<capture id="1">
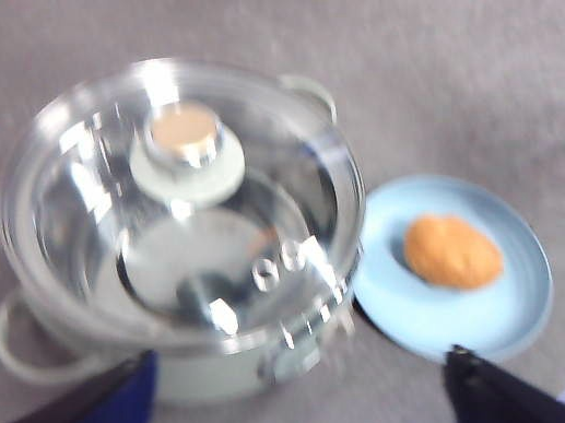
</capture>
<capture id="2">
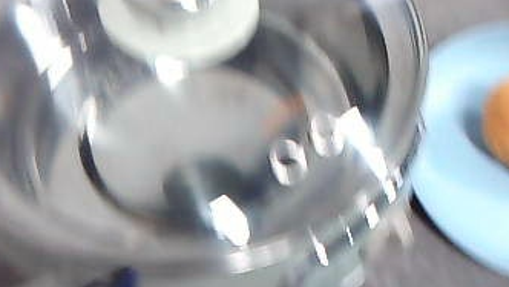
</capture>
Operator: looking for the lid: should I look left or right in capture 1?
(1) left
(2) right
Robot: (1)
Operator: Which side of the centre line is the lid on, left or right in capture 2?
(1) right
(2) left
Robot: (2)
